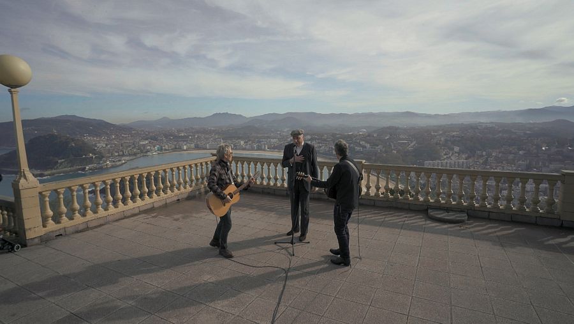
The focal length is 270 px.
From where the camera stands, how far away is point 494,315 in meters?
2.73

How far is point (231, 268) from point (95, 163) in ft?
32.2

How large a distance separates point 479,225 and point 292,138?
422 centimetres

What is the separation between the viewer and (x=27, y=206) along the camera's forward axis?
4598 mm

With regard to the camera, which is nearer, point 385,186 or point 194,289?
point 194,289

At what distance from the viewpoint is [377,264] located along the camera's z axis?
12.6ft

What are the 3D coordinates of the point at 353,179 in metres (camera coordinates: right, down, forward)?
(0.88, 0.24, 3.68)

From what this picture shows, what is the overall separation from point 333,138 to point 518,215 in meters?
6.09

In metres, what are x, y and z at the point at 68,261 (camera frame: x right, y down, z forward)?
(-3.19, 1.45, 4.02)

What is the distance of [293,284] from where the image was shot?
334cm

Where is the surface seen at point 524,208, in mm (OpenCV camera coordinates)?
(4949, 957, 5727)

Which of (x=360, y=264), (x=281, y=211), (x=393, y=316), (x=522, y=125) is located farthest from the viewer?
(x=522, y=125)

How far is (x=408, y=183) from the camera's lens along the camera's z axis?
264 inches

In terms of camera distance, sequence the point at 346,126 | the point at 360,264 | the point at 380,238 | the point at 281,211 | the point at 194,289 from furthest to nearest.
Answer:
the point at 346,126, the point at 281,211, the point at 380,238, the point at 360,264, the point at 194,289

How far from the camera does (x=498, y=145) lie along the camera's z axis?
9.45 m

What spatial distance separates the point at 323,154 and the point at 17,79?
23.0 feet

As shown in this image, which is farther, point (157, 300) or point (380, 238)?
point (380, 238)

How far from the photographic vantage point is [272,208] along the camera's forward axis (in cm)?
696

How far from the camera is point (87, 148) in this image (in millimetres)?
12305

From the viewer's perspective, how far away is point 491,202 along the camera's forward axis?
6316mm

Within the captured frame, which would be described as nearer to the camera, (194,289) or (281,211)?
(194,289)

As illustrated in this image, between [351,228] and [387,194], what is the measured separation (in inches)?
79.4

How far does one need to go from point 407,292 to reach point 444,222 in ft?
10.6
